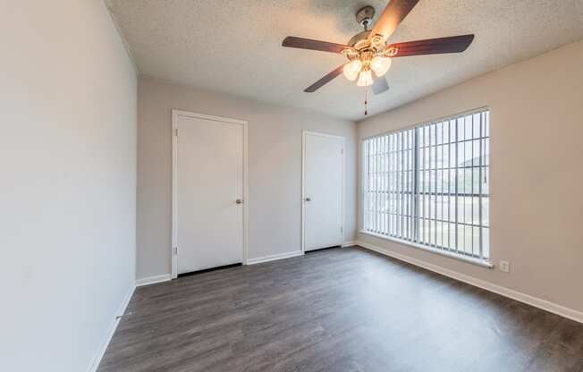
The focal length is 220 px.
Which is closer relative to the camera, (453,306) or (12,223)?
(12,223)

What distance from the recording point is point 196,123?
279 centimetres

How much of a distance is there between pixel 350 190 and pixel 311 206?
0.92 metres

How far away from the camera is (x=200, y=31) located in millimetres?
1785

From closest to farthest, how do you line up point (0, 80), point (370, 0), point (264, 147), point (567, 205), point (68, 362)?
point (0, 80) → point (68, 362) → point (370, 0) → point (567, 205) → point (264, 147)

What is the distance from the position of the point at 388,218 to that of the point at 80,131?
12.7 feet

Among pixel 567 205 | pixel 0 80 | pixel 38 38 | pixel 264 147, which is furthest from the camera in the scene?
pixel 264 147

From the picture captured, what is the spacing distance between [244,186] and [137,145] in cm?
135

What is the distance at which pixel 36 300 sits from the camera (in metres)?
0.83

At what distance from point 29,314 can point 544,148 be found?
3681mm

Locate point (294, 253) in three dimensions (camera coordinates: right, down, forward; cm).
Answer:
(5, 109, 349)

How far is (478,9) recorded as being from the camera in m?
1.53

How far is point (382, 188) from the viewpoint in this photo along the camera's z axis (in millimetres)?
3822

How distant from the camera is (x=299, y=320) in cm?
184

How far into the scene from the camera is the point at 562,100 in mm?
1942

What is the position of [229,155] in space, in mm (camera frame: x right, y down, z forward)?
(-863, -428, 2996)

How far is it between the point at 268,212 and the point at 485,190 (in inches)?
108

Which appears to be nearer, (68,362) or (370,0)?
(68,362)

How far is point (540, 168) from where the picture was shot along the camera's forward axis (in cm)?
207

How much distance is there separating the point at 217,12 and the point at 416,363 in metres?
2.79

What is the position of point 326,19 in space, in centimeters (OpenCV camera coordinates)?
(27, -125, 162)

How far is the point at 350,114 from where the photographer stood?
3756 mm

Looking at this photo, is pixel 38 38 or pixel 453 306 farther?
pixel 453 306
